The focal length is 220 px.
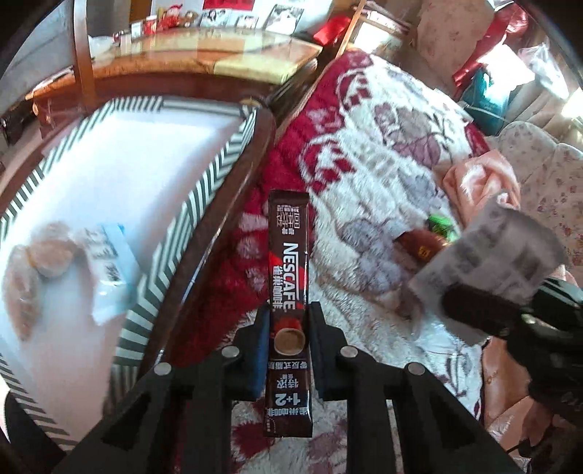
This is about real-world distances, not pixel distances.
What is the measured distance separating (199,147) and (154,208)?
0.287 ft

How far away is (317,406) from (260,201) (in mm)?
187

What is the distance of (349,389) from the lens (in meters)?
0.066

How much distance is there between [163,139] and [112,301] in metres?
0.196

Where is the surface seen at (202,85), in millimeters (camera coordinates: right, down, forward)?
(-215, -414, 414)

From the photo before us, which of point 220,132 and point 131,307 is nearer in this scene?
point 131,307

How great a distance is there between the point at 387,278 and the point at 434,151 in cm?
37.1

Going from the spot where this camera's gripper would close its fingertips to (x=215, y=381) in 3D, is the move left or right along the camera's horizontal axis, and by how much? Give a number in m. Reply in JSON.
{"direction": "left", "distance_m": 0.024}

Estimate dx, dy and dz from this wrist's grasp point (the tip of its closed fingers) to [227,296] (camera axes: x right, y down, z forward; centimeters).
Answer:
(-4.6, -0.1, 3.2)

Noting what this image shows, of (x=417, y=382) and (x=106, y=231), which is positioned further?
(x=106, y=231)

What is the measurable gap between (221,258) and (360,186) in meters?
0.178

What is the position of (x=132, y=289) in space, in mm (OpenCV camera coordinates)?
(-89, 21, 104)

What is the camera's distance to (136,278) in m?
0.110

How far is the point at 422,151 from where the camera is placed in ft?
1.210

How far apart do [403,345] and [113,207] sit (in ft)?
0.930

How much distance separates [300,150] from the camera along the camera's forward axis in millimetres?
266

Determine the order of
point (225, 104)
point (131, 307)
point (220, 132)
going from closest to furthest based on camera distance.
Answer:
point (131, 307) → point (225, 104) → point (220, 132)

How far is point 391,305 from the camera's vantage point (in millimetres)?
176

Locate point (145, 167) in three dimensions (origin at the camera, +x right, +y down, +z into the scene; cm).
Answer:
(-14.2, -8.4, 17.9)

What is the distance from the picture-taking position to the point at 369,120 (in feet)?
1.177

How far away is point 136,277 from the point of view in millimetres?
110

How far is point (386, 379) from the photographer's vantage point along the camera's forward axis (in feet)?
0.216

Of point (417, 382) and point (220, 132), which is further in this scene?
point (220, 132)

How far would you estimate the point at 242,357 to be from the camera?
0.077m

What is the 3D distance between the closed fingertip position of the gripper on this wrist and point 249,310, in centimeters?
4.1

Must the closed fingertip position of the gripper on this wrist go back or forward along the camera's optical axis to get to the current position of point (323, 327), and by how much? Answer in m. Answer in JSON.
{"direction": "back", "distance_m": 0.032}

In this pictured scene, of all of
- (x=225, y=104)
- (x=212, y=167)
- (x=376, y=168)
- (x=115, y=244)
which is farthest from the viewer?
(x=376, y=168)
